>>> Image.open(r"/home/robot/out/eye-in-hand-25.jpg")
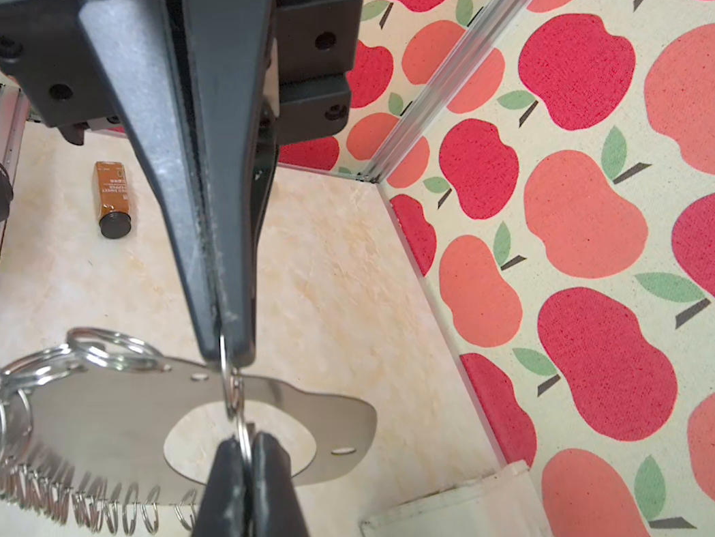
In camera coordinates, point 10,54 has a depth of 9cm.
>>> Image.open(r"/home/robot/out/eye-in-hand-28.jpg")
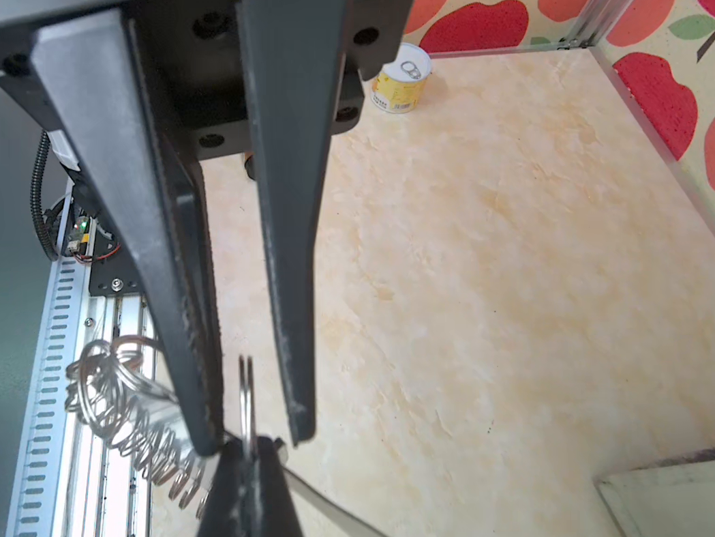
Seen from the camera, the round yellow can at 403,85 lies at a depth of 66cm.
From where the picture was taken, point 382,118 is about 69cm away.
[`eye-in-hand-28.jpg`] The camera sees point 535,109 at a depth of 75cm.
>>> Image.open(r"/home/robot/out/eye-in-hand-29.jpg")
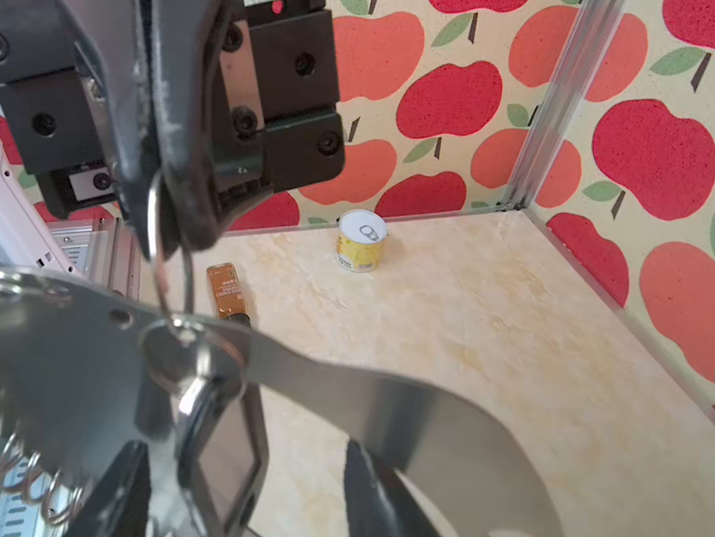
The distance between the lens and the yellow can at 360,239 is 73cm.
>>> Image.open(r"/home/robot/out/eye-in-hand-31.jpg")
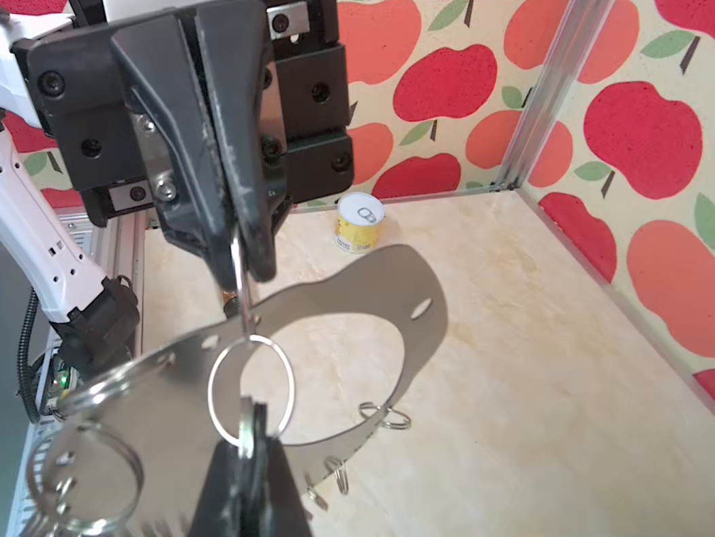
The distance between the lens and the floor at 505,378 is 69cm.
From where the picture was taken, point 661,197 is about 77cm away.
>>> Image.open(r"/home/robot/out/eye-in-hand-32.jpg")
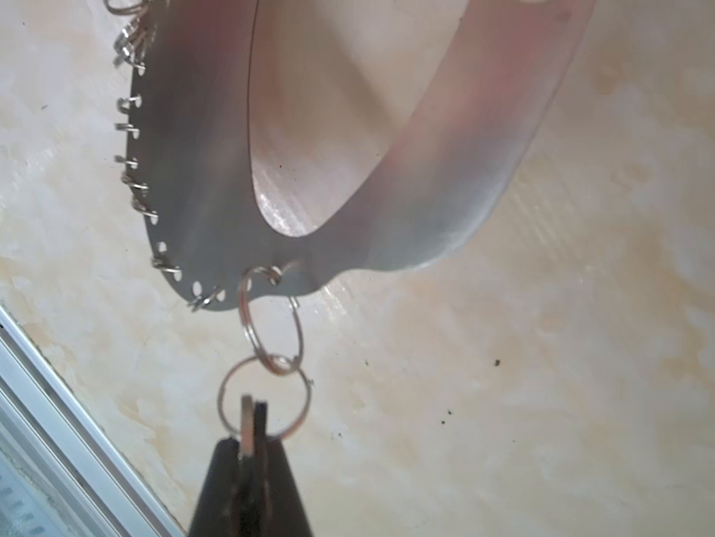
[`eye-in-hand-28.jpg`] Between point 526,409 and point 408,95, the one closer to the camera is point 526,409.
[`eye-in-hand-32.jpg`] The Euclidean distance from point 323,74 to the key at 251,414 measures 10cm.
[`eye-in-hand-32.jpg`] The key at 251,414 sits 10cm from the camera.
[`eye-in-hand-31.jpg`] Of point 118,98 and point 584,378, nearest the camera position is point 118,98.
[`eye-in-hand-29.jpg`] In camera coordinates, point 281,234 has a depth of 80cm.
